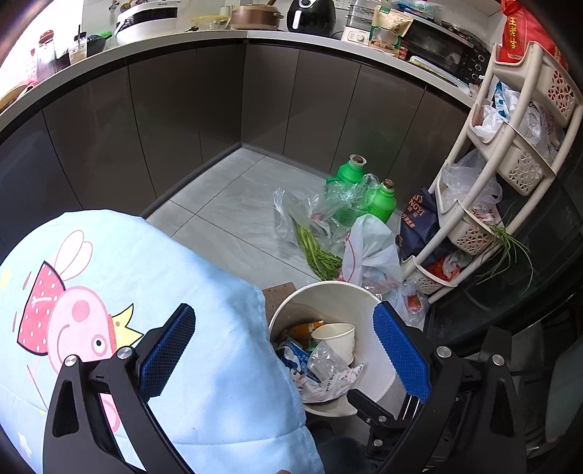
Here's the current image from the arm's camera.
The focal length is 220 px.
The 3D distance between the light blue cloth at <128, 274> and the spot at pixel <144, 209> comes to 885 mm.
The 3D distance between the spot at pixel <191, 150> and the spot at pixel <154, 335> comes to 1135 mm.
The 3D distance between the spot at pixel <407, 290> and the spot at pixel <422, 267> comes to 110 mm.
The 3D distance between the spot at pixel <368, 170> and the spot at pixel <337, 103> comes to 384 mm.
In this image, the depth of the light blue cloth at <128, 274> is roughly 187 mm.
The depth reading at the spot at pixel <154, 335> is 79 mm.
